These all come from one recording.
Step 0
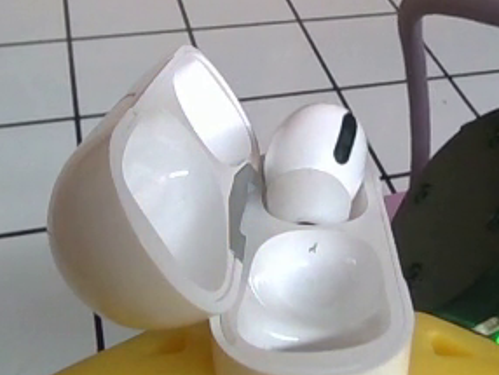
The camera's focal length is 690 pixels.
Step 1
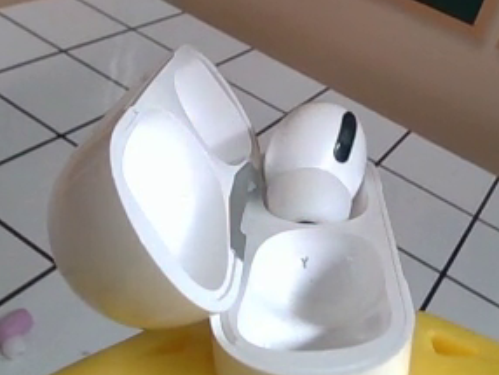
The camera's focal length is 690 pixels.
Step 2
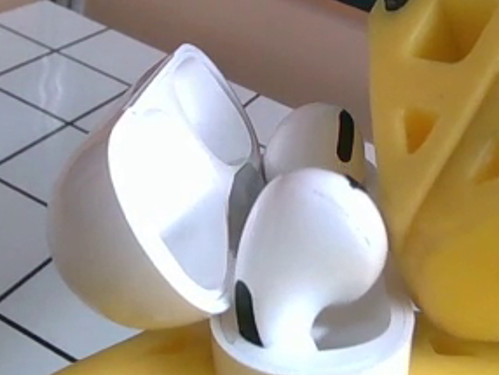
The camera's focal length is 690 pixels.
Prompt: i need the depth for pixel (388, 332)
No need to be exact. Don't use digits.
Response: Seven centimetres.

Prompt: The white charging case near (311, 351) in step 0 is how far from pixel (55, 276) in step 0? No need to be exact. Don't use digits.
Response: Thirty-five centimetres.

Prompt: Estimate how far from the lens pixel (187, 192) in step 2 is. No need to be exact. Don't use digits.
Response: Eight centimetres.

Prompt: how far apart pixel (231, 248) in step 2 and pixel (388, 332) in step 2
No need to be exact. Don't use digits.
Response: Two centimetres.

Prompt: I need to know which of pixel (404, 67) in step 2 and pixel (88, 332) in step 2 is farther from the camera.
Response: Pixel (88, 332) in step 2.

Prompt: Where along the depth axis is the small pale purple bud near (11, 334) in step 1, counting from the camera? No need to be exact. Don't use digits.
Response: Thirty-eight centimetres.

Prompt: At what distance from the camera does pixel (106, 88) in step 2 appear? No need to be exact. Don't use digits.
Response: Sixty-nine centimetres.

